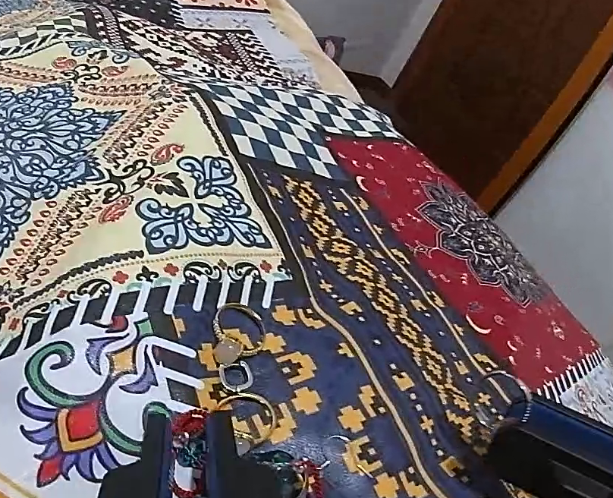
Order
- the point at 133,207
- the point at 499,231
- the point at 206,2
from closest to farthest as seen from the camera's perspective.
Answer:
the point at 133,207, the point at 499,231, the point at 206,2

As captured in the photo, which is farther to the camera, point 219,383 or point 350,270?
point 350,270

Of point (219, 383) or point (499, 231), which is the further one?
point (499, 231)

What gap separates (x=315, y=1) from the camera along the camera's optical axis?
1.671m

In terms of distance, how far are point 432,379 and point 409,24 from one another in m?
2.204

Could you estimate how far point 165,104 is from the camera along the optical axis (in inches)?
8.74

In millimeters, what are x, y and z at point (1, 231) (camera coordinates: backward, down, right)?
(-166, -11, -126)

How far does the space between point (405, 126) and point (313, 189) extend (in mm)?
2008

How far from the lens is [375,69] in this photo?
7.120 feet

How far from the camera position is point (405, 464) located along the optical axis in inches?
5.33

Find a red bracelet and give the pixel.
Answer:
(192, 426)

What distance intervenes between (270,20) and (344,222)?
0.448 meters

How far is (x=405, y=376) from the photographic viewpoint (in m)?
0.163

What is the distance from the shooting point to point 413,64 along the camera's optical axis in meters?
2.040

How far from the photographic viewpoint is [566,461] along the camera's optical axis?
4.25 inches

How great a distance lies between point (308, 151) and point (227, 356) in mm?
163

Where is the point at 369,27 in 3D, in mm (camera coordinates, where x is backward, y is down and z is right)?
(-1919, -982, 324)

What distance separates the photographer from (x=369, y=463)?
0.131m
